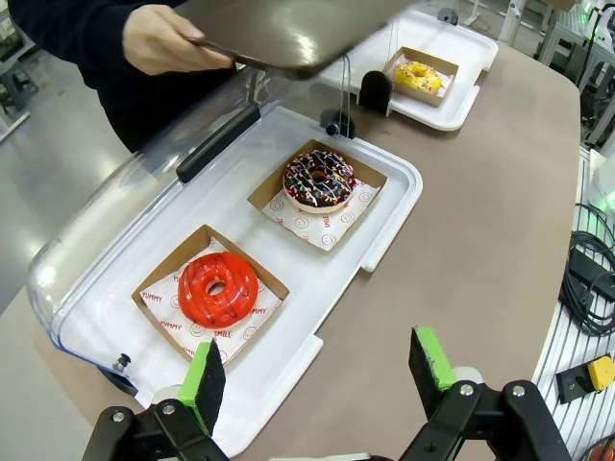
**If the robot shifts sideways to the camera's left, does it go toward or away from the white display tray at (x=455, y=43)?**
away from

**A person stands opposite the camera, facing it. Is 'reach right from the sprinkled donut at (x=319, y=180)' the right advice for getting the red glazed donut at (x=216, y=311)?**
yes

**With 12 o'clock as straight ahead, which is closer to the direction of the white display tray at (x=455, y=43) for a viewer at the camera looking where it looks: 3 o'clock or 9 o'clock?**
3 o'clock

